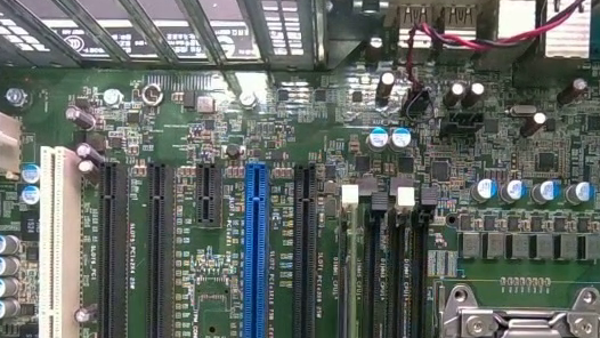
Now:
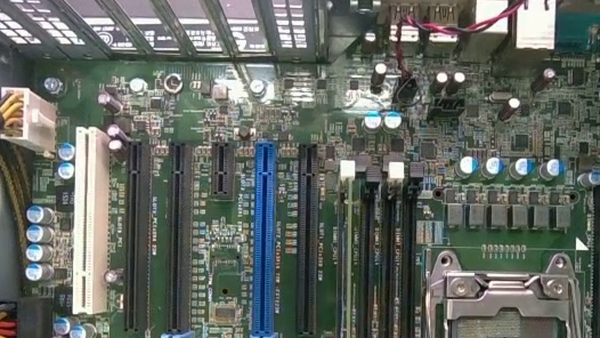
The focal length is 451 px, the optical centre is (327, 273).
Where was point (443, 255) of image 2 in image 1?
[457, 289]
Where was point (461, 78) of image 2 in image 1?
[480, 89]
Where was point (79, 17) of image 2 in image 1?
[39, 21]
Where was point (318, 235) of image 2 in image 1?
[317, 267]
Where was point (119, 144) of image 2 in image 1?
[90, 165]
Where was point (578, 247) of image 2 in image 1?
out of view
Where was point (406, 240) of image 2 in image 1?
[416, 273]
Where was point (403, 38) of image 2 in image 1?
[415, 45]
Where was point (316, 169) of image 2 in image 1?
[314, 193]
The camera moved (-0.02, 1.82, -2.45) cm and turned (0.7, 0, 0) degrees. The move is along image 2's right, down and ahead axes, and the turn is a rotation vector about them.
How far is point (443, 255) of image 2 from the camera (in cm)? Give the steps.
In image 1: (457, 289)
Lens distortion: small
Without the rotation = (457, 289) rotated by (-0.7, 0, 0) degrees = (457, 295)
Parallax in y = 295 - 255 = 40 px
Pixels from centre = 295 - 273 = 22 px
Depth = (focal length × move down - pixels from centre × move ahead) / parallax = (451 × 1.82 - 22 × (-2.45)) / 40 = (820.82 - (-53.9)) / 40 = 874.72 / 40 = 21.9 cm
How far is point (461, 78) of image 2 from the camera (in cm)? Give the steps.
In image 1: (480, 89)
Lens distortion: small
Without the rotation = (480, 89) rotated by (-0.7, 0, 0) degrees = (479, 95)
Parallax in x = 479 - 461 = 18 px
Pixels from centre = 479 - 327 = 152 px
Depth = (focal length × move right - pixels from centre × move ahead) / parallax = (451 × (-0.02) - 152 × (-2.45)) / 18 = (-9.02 - (-372.4)) / 18 = 363.38 / 18 = 20.2 cm
